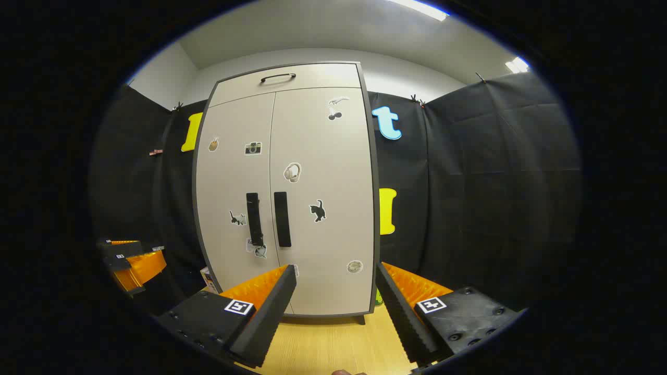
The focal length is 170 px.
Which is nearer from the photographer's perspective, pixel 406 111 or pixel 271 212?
pixel 271 212

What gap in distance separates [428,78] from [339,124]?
1550 millimetres

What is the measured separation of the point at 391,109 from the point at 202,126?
3.818 feet

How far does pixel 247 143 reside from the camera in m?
0.386

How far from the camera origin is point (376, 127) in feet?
3.312

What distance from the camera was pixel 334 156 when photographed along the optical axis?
39.0cm

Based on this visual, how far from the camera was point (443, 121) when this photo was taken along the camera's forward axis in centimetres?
86.0

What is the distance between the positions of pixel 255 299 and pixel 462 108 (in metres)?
1.243

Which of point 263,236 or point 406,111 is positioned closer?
point 263,236

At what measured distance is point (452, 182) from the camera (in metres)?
0.824

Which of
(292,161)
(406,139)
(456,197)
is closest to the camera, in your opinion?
(292,161)

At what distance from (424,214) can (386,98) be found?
101.6cm

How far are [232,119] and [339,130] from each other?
328 mm

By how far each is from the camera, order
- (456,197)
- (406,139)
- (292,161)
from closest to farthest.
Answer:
(292,161), (456,197), (406,139)

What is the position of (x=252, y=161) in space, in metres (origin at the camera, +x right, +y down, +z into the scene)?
(-0.212, -0.087, 0.387)

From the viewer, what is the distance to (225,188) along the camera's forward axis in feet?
1.285

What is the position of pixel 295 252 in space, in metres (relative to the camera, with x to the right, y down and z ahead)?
(-0.101, 0.179, 0.396)

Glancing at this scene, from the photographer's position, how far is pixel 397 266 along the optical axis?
1059 mm

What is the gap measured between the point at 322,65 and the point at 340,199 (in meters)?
0.484

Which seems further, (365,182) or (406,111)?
(406,111)

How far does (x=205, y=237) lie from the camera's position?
1.292ft

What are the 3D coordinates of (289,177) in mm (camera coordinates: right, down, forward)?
(-107, -37, 388)

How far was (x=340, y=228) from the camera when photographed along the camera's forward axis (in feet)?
1.304
